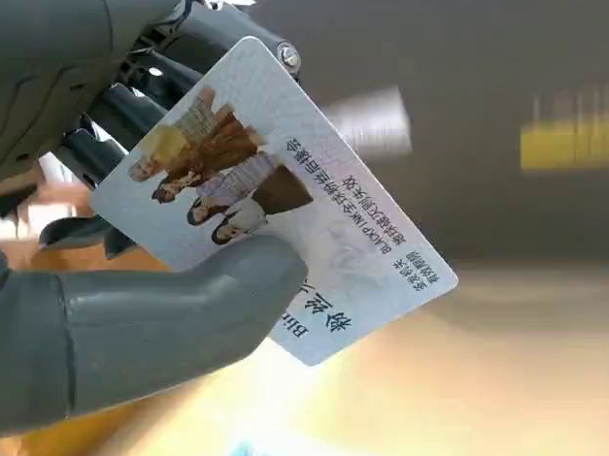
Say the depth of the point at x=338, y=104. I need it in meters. 0.287 meters.
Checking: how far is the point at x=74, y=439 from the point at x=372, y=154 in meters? 0.260 meters.
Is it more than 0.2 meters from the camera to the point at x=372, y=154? Yep.
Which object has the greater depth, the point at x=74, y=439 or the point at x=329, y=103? The point at x=329, y=103.
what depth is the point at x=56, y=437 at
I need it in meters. 0.220 meters.
